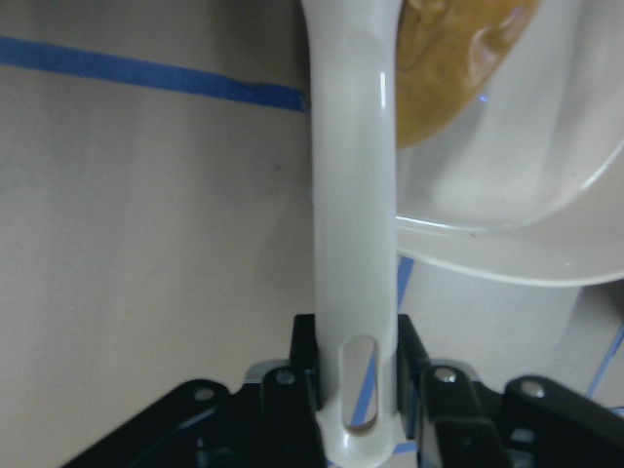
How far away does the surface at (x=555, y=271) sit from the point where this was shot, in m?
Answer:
0.214 metres.
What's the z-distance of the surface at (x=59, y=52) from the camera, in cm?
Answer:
17.2 centimetres.
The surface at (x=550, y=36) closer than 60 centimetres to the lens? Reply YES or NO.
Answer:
YES.
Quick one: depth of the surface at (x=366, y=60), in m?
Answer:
0.124 metres.
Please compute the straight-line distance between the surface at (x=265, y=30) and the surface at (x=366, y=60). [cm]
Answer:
8.7 centimetres.
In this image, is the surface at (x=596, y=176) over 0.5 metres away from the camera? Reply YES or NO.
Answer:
NO.
